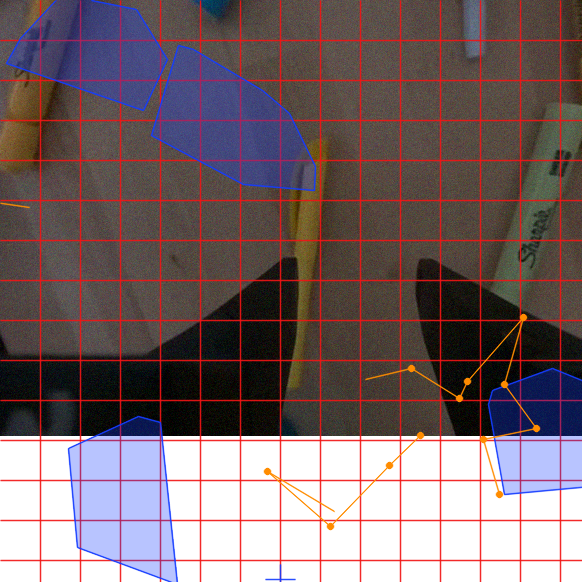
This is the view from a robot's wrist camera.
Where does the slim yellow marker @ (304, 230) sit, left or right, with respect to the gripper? Left for the slim yellow marker @ (304, 230).
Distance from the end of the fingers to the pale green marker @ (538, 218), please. The fingertips are 12.1 cm from the pale green marker @ (538, 218).
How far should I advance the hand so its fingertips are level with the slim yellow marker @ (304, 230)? Something like 9.2 cm.
